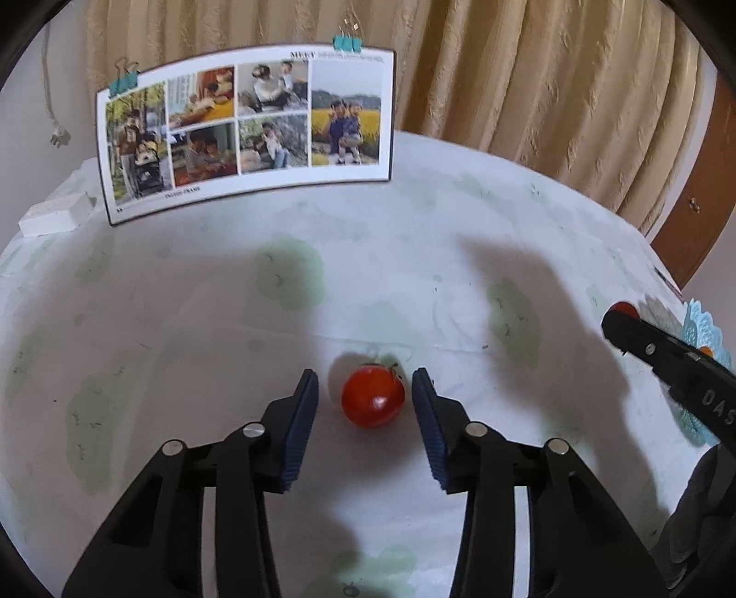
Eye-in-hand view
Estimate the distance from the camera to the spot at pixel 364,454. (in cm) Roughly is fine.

11 cm

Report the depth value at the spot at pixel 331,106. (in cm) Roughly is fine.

21 cm

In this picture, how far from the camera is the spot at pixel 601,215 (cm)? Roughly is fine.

35 cm

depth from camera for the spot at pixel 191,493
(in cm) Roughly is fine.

5 cm

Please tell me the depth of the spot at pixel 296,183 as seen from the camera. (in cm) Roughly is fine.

24 cm

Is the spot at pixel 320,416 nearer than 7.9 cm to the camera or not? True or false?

false

